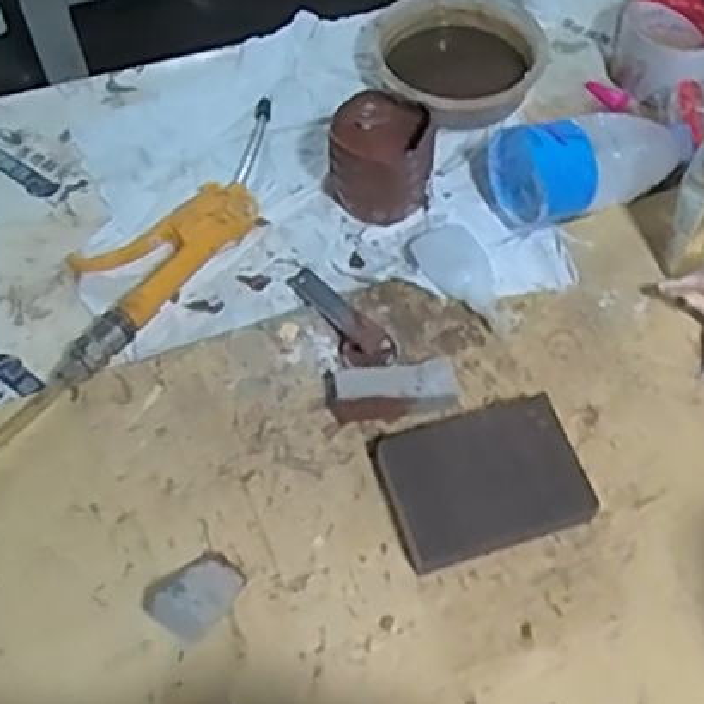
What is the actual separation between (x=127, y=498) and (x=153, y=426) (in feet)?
0.15

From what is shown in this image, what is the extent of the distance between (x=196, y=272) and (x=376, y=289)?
0.382 ft

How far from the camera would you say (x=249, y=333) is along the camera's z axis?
0.60m

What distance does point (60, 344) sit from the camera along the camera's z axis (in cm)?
61.7

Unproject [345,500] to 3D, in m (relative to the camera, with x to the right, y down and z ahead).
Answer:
(-0.003, 0.080, 0.545)

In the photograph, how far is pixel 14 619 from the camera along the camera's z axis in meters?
0.52

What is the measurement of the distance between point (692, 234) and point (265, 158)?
29.6cm

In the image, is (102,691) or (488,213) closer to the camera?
(102,691)

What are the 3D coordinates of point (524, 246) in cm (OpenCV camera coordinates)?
(11.1, -6.8, 62.8)

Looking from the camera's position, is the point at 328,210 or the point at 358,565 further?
the point at 328,210

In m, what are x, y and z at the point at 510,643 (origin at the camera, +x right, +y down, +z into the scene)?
(0.079, 0.144, 0.505)

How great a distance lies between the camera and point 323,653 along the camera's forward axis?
1.651ft

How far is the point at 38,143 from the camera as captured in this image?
70.7 cm

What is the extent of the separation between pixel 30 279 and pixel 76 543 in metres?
0.20

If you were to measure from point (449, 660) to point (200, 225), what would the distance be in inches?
12.00

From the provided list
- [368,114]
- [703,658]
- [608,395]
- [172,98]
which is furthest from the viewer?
[172,98]

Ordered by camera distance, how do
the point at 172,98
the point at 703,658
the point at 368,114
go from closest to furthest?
the point at 703,658, the point at 368,114, the point at 172,98

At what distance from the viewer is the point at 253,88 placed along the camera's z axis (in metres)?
0.72

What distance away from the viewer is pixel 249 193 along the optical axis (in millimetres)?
648

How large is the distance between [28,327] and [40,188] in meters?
0.11

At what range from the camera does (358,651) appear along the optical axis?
0.50m

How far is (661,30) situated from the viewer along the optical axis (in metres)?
0.73
